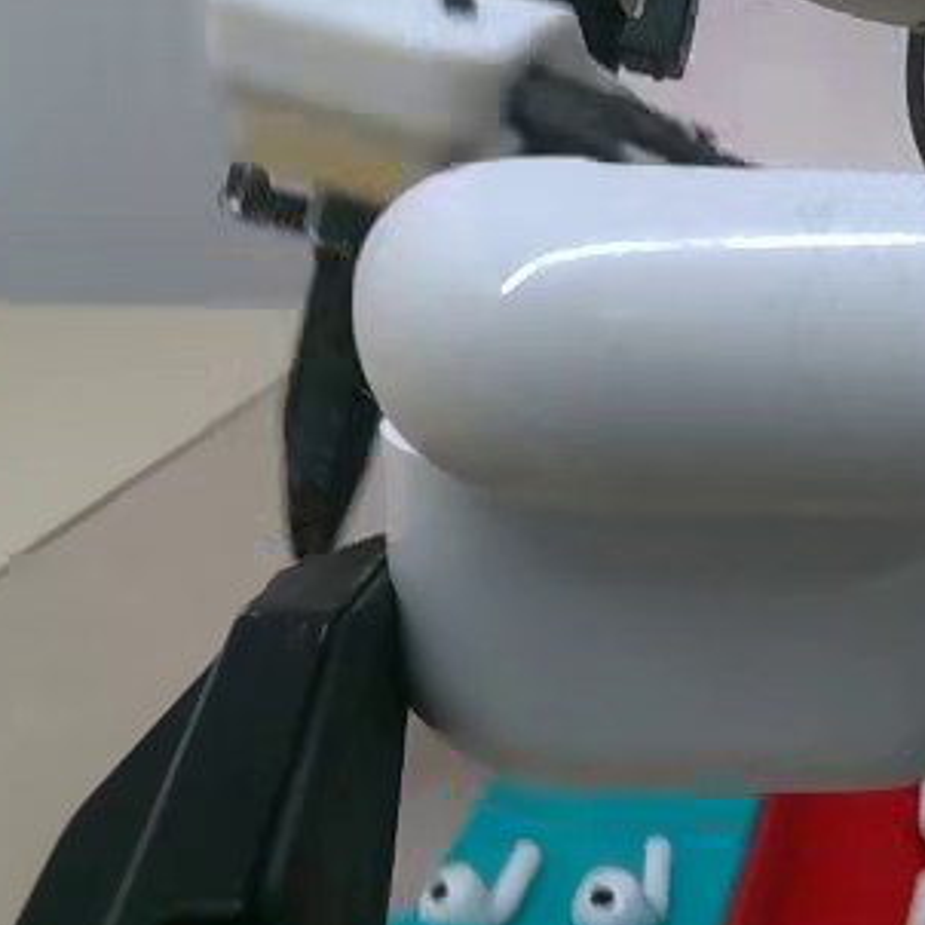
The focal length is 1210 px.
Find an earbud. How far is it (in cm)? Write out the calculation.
Location: (614, 911)
Endpoints: (577, 891), (669, 891)
Span in the image = 669 − 577 = 92 px
True span ≈ 1.9 cm
Depth = focal length × true span ÷ span in the image = 1210 × 1.9 ÷ 92 = 25.0 cm
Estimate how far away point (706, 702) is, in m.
0.09
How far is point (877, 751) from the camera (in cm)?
9.3
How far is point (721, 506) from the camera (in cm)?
7.7
